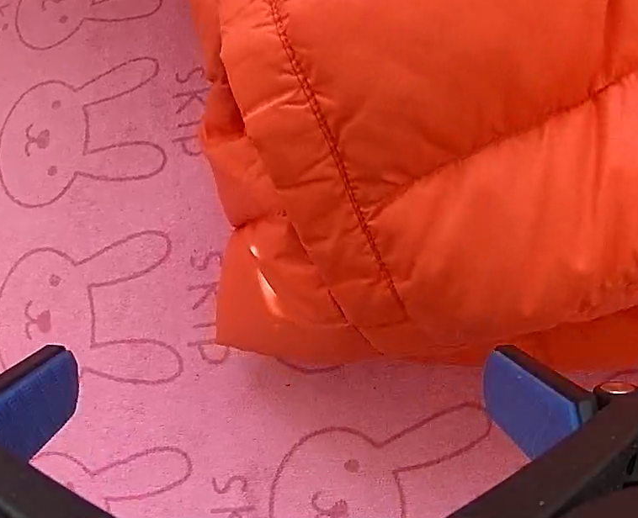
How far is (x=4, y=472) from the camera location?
0.07 meters

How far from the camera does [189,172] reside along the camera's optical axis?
0.31m

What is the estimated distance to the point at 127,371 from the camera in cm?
28.8

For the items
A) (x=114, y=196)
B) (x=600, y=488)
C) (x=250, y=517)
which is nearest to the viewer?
(x=600, y=488)

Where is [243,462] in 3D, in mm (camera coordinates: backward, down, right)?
(-273, 92, -33)

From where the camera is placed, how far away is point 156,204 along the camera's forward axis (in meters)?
0.31

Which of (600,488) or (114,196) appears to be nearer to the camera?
(600,488)

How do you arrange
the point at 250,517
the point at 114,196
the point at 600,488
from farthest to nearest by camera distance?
the point at 114,196 > the point at 250,517 > the point at 600,488

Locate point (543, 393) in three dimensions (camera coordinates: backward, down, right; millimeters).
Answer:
(-115, 27, 43)

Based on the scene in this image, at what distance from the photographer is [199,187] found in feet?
1.00

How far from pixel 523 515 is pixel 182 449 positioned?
0.23 meters

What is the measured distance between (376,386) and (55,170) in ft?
0.66

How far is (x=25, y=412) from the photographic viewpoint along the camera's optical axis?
0.11 metres

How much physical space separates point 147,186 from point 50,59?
112 mm

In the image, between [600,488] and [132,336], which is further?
[132,336]

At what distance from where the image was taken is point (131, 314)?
11.59 inches

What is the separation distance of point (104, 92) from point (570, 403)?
11.83 inches

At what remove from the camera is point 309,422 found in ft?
0.90

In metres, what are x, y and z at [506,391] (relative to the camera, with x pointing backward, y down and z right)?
(-0.133, 0.030, 0.041)

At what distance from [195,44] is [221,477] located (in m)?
0.23

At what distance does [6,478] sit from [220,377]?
21.3cm

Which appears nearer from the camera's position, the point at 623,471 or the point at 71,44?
the point at 623,471

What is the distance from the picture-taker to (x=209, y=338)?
28.8 cm
